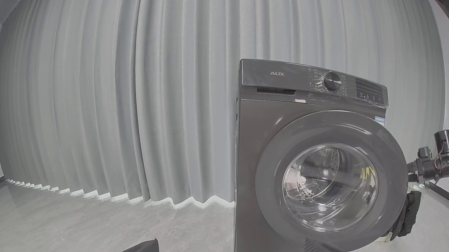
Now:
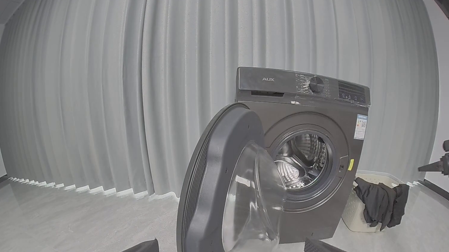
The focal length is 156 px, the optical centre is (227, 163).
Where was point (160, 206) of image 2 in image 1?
[156, 213]
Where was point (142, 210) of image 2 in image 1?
[137, 218]
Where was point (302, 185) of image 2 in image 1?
[309, 195]
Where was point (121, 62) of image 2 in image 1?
[114, 59]
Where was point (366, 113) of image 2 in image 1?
[383, 115]
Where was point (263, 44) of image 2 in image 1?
[267, 39]
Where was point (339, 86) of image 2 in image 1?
[357, 84]
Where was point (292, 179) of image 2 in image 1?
[301, 188]
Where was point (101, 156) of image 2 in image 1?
[95, 159]
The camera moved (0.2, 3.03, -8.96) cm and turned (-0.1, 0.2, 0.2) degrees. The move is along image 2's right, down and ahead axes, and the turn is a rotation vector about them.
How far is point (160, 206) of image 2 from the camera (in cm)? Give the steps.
Match in image 1: (156, 213)
Lens distortion: too large to triangulate
Depth ≈ 111.7 cm
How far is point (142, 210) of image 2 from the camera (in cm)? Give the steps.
Match in image 1: (137, 218)
Lens distortion: too large to triangulate
Depth ≈ 105.4 cm
